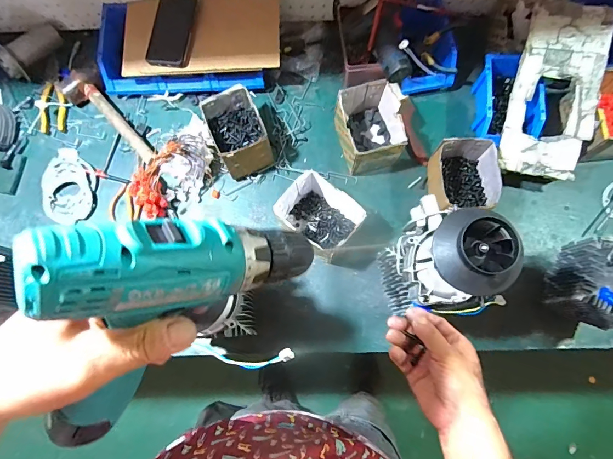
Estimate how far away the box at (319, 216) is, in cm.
72.7
